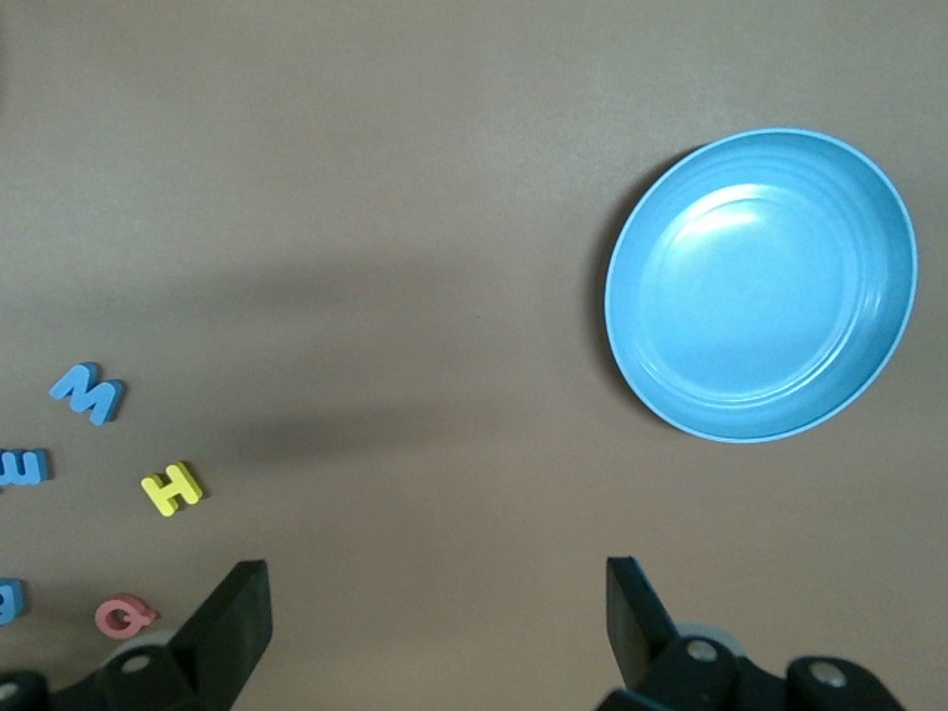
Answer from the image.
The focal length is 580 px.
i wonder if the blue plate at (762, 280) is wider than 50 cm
Nope.
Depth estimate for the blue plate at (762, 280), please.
About 37.7 cm.
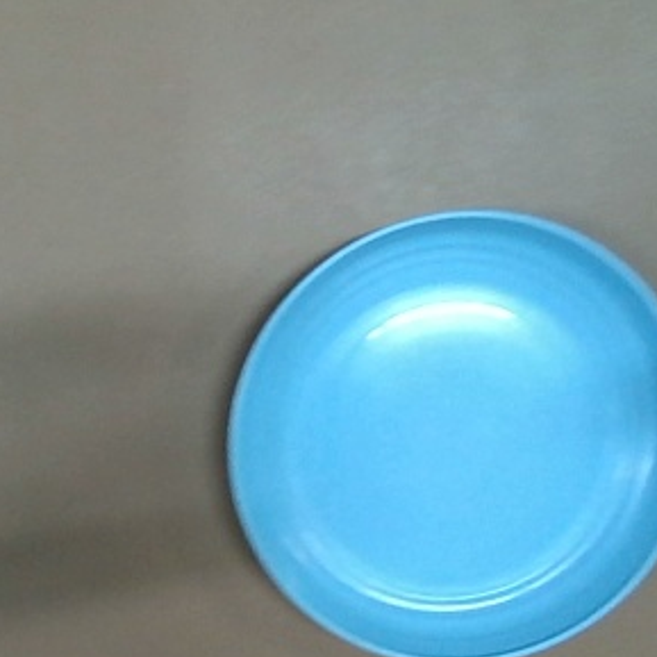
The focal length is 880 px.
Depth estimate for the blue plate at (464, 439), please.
About 39.3 cm.
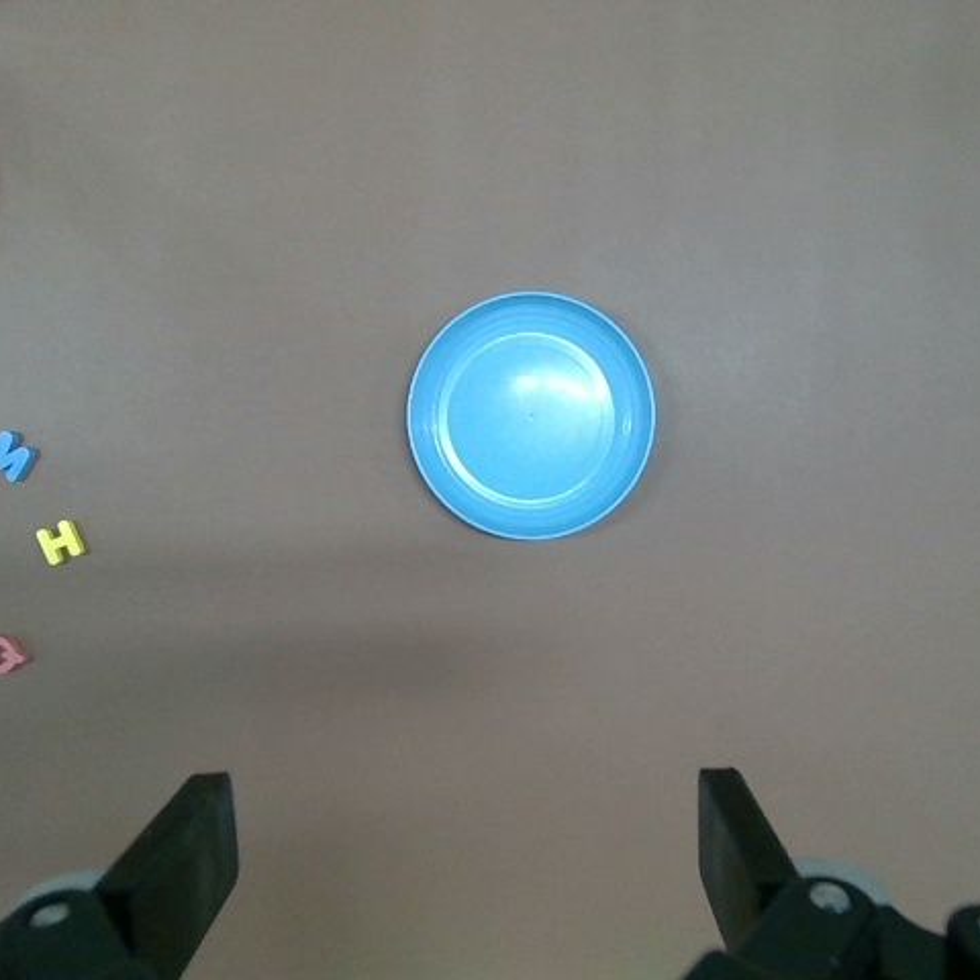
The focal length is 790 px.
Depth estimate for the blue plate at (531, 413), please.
About 65.0 cm.
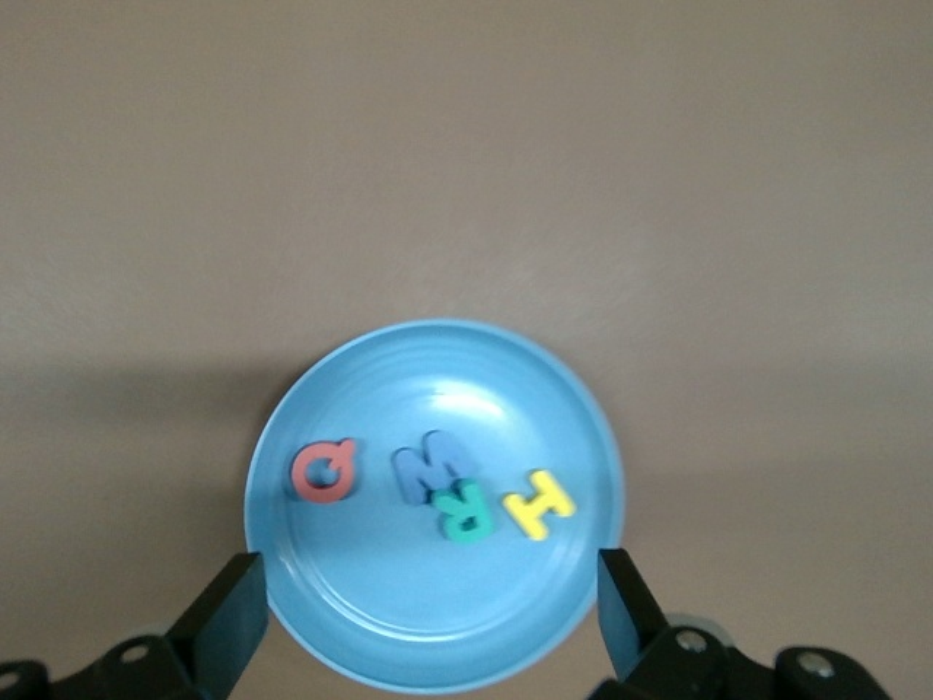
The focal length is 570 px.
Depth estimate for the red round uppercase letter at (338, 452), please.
About 30.4 cm.
